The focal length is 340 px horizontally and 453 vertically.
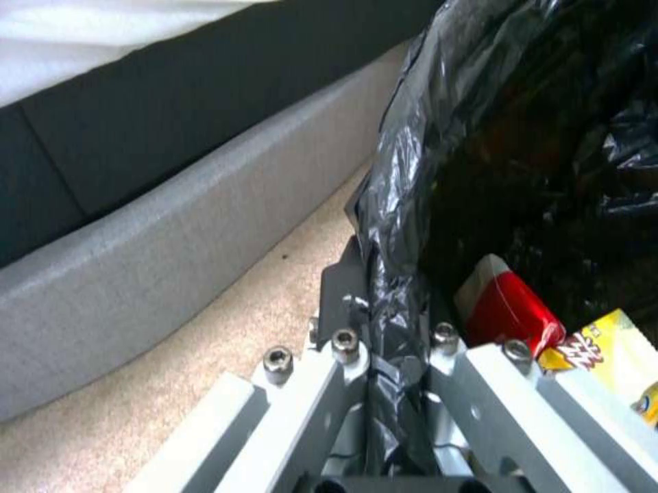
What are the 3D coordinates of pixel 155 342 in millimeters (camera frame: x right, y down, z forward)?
(-289, 118, 570)

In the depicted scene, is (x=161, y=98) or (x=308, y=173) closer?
(x=161, y=98)

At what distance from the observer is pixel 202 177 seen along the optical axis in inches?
18.90

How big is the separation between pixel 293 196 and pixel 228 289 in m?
0.17

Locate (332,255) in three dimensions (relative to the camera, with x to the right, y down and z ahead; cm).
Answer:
(1.2, 0.8, 63.5)

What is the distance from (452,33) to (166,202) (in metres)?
0.44

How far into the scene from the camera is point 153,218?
0.45 metres

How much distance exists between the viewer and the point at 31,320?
1.423 feet

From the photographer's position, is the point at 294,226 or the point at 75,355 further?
the point at 294,226

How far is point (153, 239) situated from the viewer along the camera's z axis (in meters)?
0.47

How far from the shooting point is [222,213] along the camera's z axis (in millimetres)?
520

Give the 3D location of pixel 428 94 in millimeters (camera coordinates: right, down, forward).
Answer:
(34, -38, 110)

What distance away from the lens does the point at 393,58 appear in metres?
0.63

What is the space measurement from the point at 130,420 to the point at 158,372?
6.4 cm

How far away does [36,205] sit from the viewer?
1.292 feet

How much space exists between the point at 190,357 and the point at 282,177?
0.898ft

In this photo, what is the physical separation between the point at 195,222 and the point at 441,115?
0.45m

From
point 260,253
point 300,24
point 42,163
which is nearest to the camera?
point 42,163

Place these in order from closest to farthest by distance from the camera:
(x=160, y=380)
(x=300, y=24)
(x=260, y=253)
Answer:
(x=300, y=24) → (x=160, y=380) → (x=260, y=253)

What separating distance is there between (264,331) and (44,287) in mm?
294

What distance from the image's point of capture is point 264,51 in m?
0.46

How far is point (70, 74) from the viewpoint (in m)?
0.35

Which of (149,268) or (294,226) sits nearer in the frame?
(149,268)
